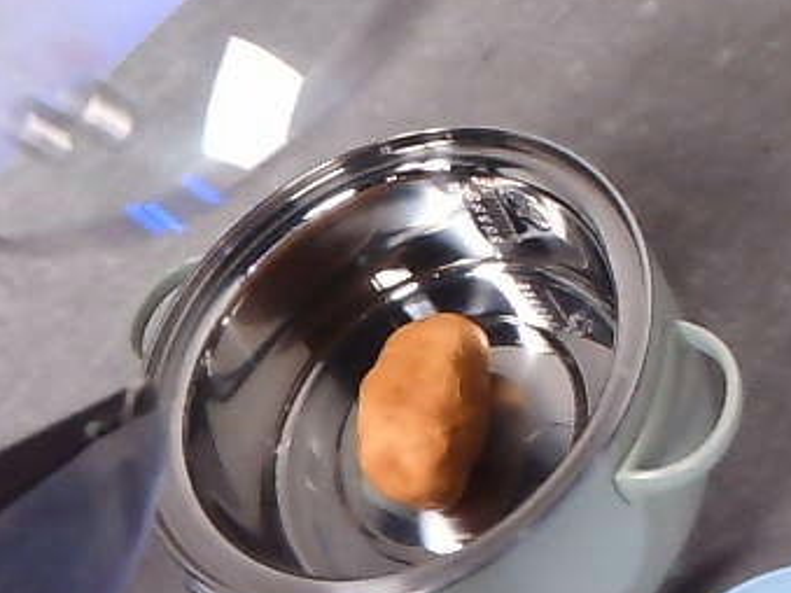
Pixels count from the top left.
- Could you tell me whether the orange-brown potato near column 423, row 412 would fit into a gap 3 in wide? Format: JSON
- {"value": true}
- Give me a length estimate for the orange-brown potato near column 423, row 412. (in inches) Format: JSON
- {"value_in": 3.5}
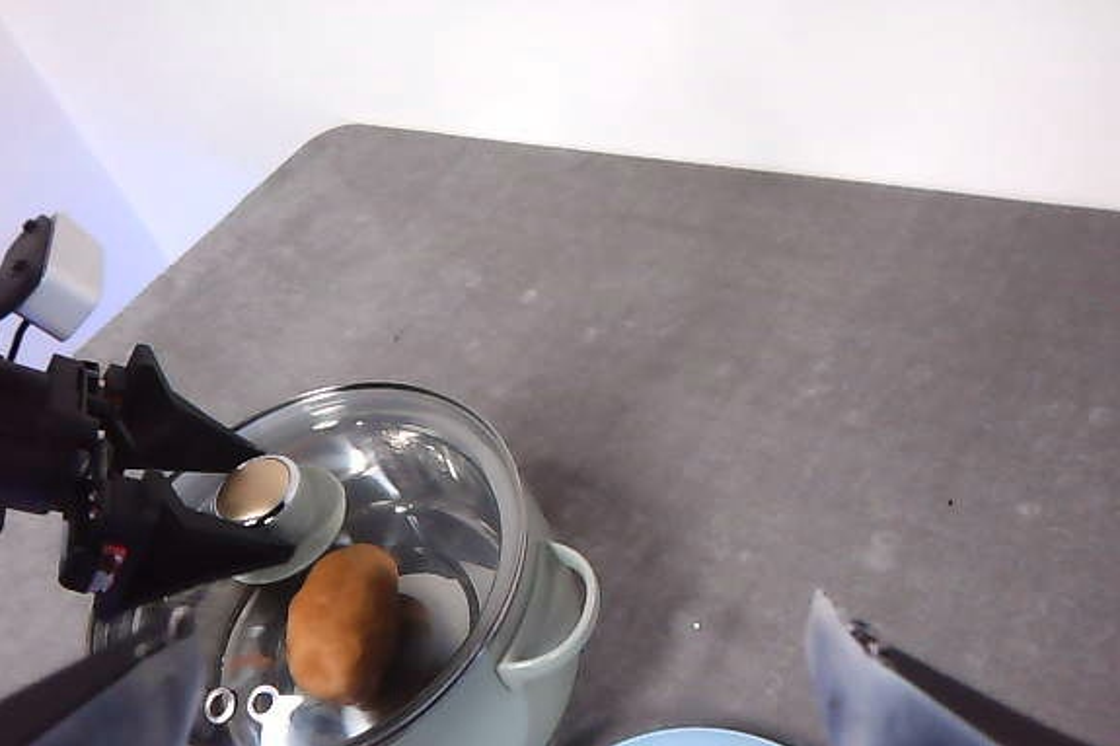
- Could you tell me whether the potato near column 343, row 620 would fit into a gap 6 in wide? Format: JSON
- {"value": true}
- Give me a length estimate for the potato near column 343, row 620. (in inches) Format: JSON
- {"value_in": 3.5}
